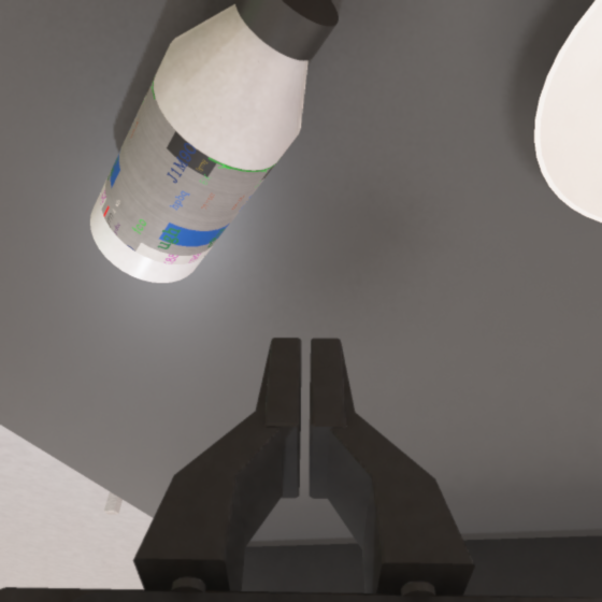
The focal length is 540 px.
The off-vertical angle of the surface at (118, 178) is 29°.
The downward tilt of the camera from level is 39°.
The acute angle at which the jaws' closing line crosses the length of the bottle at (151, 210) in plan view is 57°.
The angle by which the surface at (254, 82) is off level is 28°.
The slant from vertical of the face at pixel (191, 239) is 63°.
